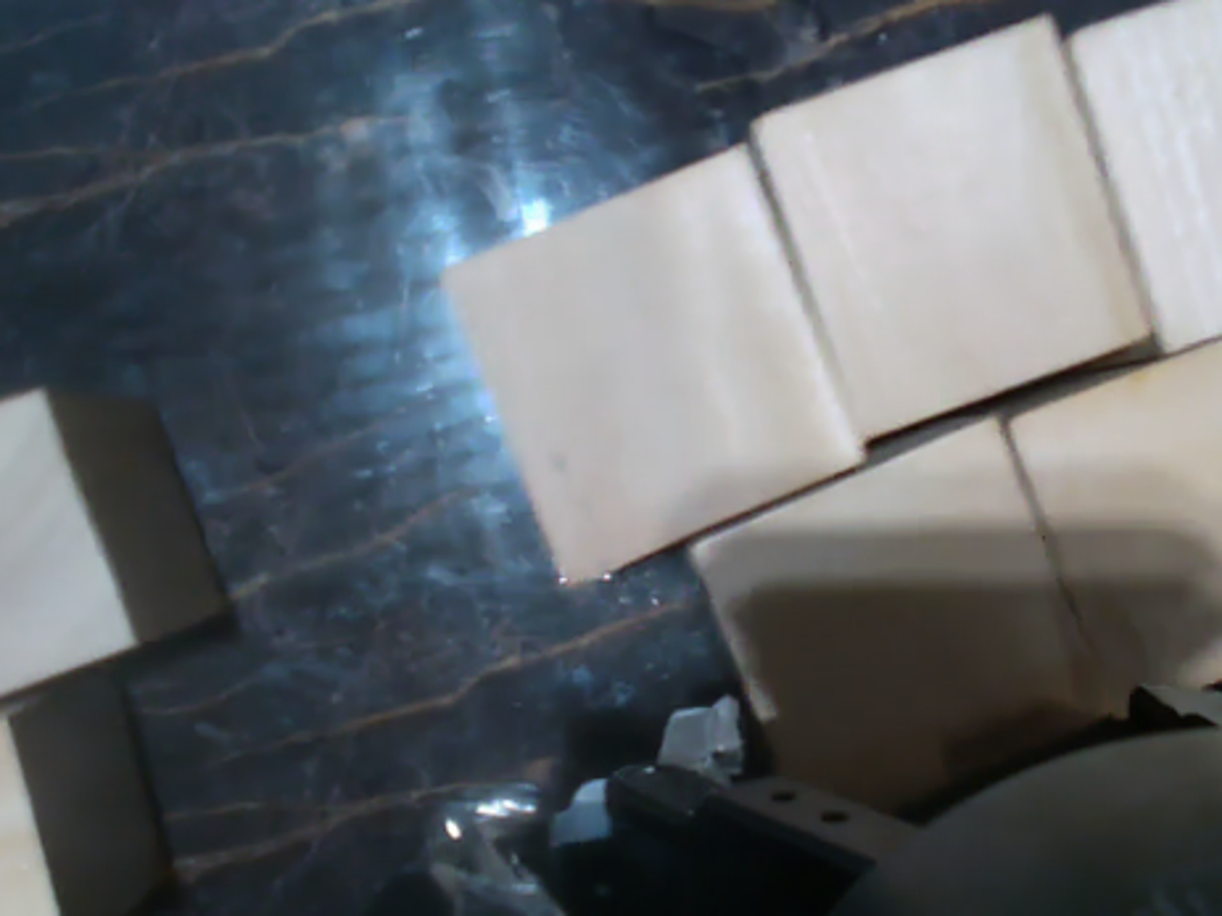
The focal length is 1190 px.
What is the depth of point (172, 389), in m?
0.26
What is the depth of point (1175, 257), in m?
0.22
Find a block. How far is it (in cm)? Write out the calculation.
Position in the image: (634, 318)
Edge pixels: (591, 208), (717, 522)
Apparent span = √((717 - 591)² + (522 - 208)²) = 338 px
Physical span ≈ 6.0 cm
Depth = focal length · physical span / apparent span = 1190 · 6.0 / 338 = 21.1 cm
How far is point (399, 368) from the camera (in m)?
0.27
